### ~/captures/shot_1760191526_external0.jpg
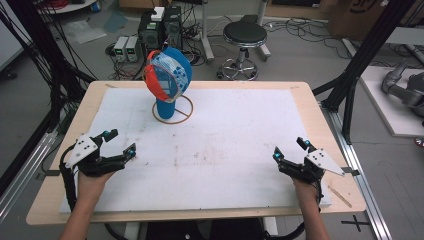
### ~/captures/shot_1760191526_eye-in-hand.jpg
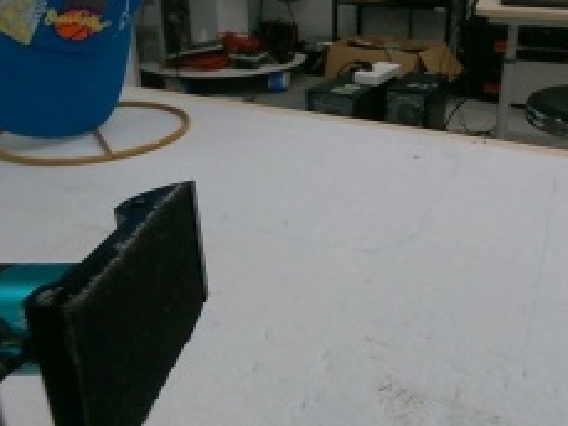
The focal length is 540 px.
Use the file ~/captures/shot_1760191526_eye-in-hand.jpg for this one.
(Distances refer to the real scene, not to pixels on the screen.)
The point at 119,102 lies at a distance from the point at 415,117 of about one hundred thirty-two centimetres.
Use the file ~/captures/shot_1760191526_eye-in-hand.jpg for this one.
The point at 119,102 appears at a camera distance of fifty-six centimetres.
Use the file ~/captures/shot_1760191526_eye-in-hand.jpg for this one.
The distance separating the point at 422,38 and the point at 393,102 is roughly one hundred fifty-eight centimetres.
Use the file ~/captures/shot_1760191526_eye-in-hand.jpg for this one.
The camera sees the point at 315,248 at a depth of thirty centimetres.
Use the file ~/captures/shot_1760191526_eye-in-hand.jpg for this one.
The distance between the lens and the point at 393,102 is one hundred seventy-five centimetres.
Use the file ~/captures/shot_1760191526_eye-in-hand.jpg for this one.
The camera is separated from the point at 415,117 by one hundred seventy-two centimetres.
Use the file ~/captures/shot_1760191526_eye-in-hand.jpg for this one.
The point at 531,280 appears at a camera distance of twenty-six centimetres.
